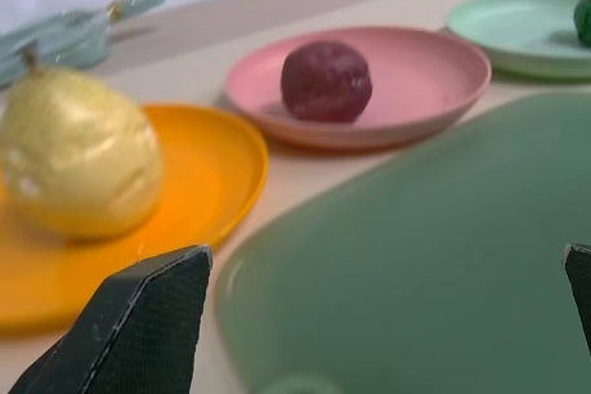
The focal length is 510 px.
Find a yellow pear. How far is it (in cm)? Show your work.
Location: (76, 146)
Endpoints: (55, 230), (104, 84)
Size in the image = sqrt((104 - 55)^2 + (230 - 84)^2) = 154 px
True size: about 7.2 cm
Distance = focal length * true size / size in the image = 510 * 7.2 / 154 = 23.8 cm
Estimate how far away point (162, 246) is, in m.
0.25
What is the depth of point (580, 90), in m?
0.36
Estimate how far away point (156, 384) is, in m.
0.07
